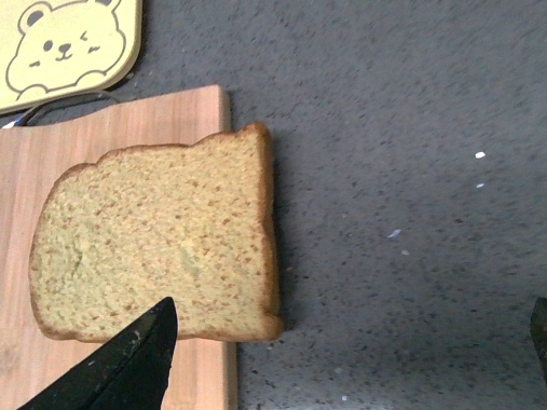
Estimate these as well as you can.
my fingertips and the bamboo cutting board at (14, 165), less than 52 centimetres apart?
Yes

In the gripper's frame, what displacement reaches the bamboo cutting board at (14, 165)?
21.3 centimetres to the left, 4.8 centimetres down, 19.4 centimetres forward

